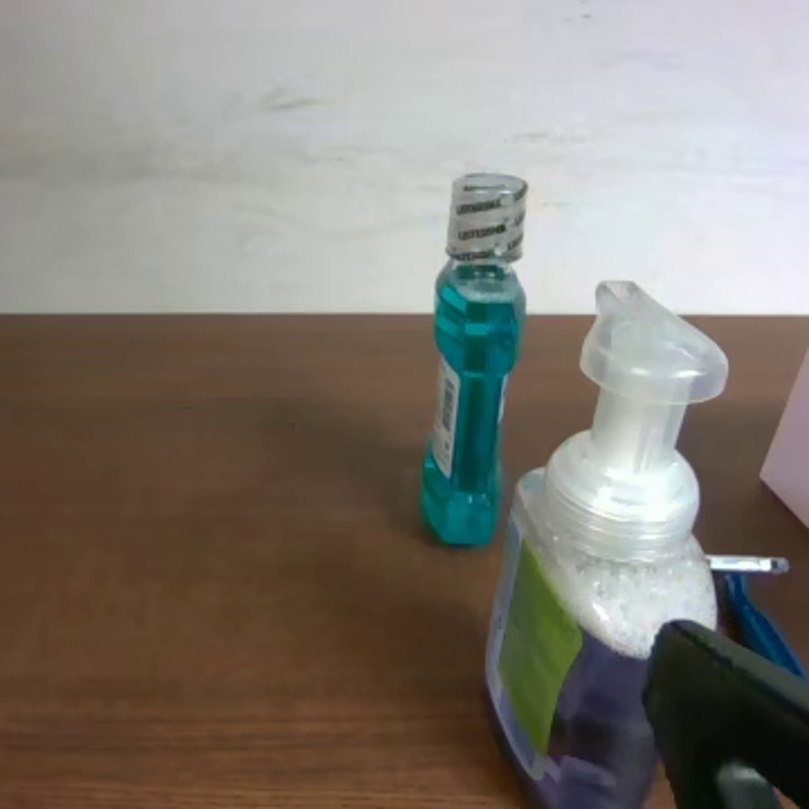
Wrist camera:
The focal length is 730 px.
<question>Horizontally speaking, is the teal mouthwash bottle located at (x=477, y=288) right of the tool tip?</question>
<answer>Yes.</answer>
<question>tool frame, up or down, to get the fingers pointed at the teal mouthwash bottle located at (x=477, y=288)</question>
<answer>For pointing at the teal mouthwash bottle located at (x=477, y=288), the required vertical shift in the end effector's frame is down.</answer>
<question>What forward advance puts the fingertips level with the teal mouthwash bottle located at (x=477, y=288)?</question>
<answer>The teal mouthwash bottle located at (x=477, y=288) is 9.2 inches ahead.</answer>
